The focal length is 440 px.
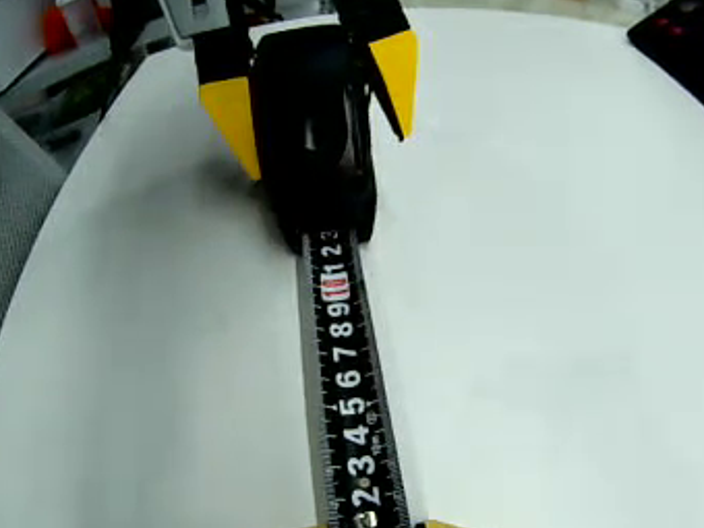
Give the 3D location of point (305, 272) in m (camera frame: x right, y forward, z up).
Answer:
(-0.019, 0.180, -0.003)

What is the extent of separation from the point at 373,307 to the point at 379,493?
0.08 meters

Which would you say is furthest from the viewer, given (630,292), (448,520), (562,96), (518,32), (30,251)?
(518,32)

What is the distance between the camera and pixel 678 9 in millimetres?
369

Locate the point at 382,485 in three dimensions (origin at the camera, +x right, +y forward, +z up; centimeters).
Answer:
(0.8, 11.5, -6.4)

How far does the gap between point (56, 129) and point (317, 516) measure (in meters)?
1.54

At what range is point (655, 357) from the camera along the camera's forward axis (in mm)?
148

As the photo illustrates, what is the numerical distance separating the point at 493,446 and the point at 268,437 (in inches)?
3.09

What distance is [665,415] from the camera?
131mm

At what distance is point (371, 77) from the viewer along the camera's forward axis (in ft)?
0.60

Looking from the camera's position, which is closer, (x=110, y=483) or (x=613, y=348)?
(x=110, y=483)

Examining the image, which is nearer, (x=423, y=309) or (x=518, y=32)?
(x=423, y=309)

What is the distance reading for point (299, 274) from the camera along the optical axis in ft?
0.62

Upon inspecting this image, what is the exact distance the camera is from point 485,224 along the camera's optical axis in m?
0.21

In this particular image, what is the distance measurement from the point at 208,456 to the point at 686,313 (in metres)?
0.21

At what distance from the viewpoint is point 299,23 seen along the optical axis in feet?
1.55

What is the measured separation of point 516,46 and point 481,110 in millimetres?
159

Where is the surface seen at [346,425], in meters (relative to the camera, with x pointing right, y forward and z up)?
(-0.002, 0.130, -0.050)

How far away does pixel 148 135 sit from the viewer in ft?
1.00

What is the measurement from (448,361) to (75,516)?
0.16m

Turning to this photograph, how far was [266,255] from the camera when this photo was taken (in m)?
0.20

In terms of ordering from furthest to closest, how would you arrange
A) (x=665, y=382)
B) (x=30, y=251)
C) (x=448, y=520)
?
(x=30, y=251)
(x=665, y=382)
(x=448, y=520)

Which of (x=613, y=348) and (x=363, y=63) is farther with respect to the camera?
(x=363, y=63)
